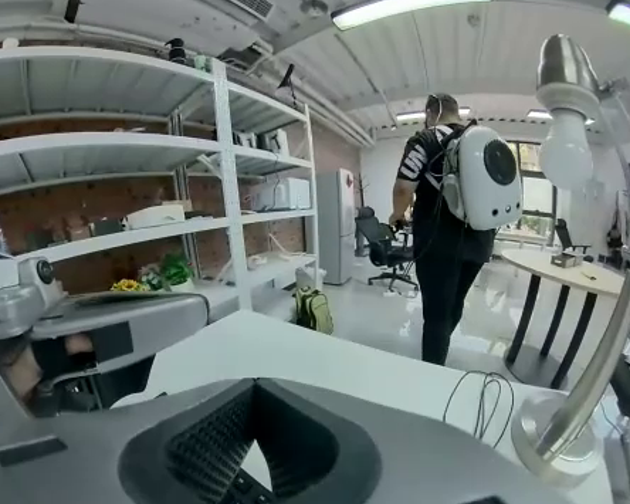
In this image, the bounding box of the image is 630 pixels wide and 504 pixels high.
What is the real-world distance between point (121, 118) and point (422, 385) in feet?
6.30

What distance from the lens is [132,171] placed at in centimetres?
103.2

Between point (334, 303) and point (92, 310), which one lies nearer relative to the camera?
point (92, 310)

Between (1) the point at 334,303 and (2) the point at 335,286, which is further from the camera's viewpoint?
(2) the point at 335,286

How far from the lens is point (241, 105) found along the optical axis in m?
1.35

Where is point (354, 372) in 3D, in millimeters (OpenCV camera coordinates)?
(76, 207, 350)

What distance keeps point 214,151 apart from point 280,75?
1711 mm

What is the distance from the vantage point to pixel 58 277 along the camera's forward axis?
68.2cm

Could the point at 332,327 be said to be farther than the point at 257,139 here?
Yes

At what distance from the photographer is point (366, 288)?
2.83 m

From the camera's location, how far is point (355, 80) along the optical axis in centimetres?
279.2

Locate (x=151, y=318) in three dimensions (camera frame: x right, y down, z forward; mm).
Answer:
(-89, 37, 92)

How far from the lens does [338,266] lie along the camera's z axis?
9.504 feet

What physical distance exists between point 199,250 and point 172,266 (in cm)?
73.5

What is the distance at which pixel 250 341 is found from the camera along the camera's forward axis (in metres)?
0.44

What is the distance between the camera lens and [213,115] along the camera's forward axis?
1409mm

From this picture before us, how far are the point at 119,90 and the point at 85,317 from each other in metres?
1.46
